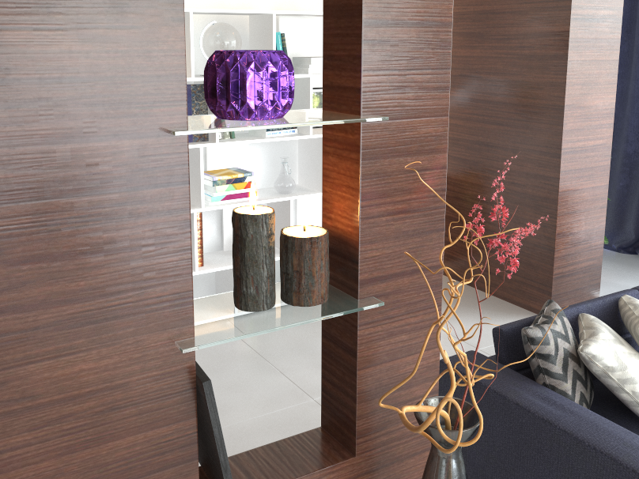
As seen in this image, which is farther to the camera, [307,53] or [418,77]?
[307,53]

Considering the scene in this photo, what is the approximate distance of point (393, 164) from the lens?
1.09 metres

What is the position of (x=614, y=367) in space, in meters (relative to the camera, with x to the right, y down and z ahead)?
(1.01, 0.44, 2.48)

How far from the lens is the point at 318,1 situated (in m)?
4.25

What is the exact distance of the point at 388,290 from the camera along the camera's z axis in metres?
1.15

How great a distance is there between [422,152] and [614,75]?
138 inches

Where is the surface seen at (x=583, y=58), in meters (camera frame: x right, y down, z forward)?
(1.51, -1.03, 3.94)

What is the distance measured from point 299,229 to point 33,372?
1.40ft

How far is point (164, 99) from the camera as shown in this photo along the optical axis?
0.87m

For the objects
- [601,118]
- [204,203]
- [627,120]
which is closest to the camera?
[204,203]

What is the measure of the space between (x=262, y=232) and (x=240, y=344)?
298 centimetres

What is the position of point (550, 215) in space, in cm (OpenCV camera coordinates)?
(137, -15, 416)

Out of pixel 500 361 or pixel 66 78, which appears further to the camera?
pixel 500 361

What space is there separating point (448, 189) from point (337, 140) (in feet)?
12.7

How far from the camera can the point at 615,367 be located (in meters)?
2.49

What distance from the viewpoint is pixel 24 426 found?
883mm

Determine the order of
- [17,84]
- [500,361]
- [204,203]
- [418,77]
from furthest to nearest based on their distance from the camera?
[204,203] > [500,361] > [418,77] > [17,84]

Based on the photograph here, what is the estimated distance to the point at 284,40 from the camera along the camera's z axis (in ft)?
13.0

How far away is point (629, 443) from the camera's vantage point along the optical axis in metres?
2.10

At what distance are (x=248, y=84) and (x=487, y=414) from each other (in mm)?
1847

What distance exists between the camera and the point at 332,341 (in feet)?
3.96

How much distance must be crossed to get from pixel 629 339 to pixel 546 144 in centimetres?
148

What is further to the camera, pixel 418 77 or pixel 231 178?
pixel 231 178
